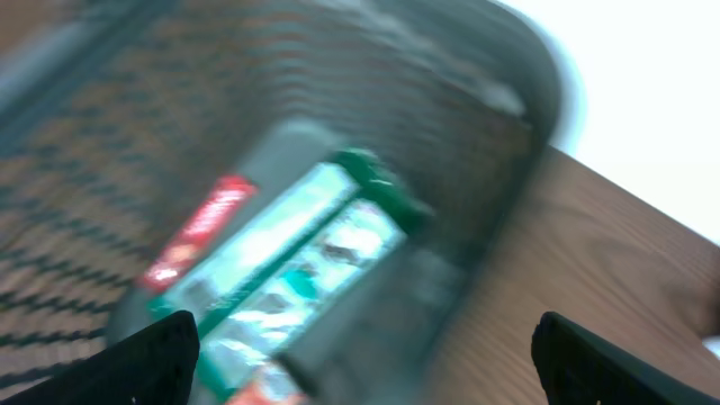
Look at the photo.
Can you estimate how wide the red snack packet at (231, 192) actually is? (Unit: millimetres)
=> The red snack packet at (231, 192): about 37 mm.
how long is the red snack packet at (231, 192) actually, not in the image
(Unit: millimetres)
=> Maybe 164 mm.
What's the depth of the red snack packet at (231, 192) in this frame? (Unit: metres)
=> Its depth is about 0.447 m.
